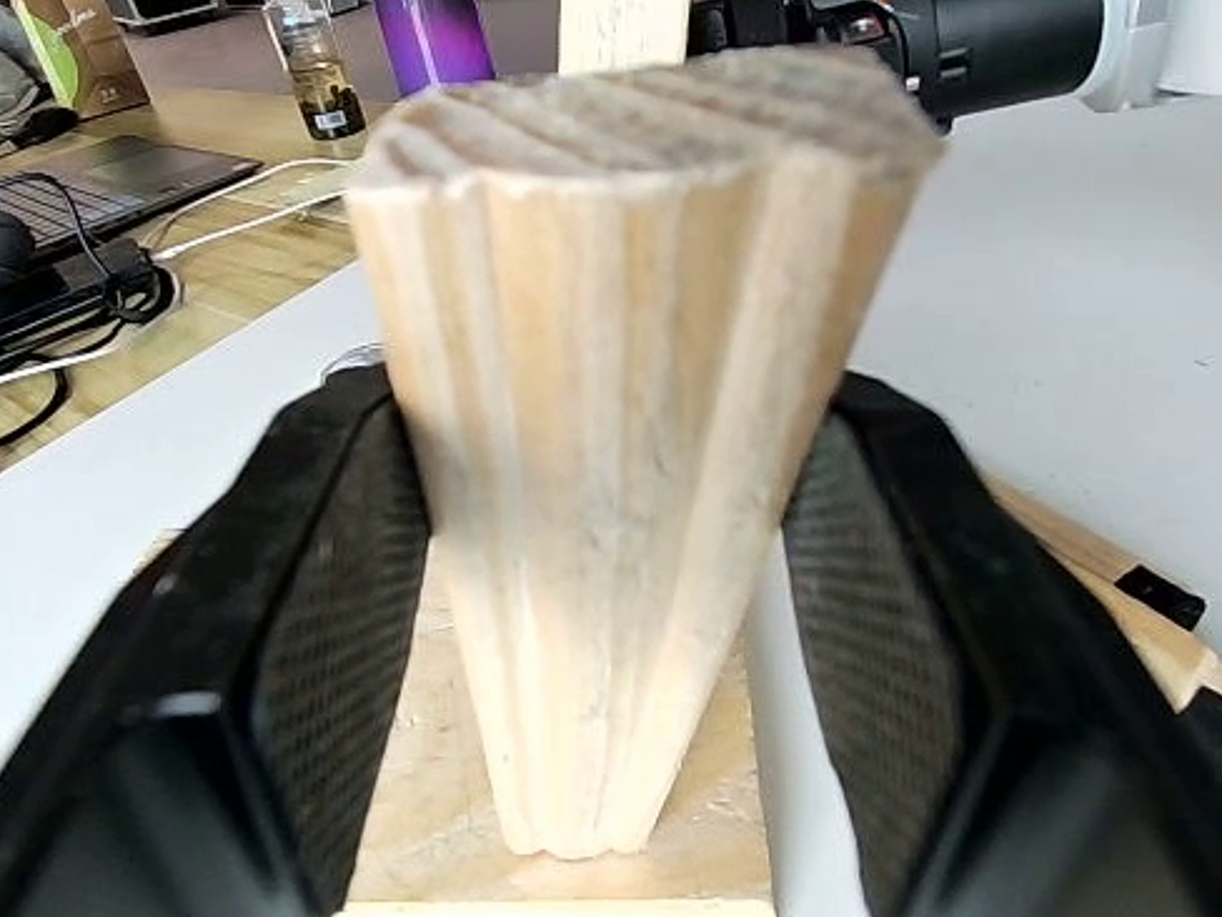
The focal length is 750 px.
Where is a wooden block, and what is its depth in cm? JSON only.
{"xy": [622, 264], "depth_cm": 6.3}
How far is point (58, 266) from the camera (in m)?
0.621
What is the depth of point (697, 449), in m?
0.075
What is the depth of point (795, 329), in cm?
6.7
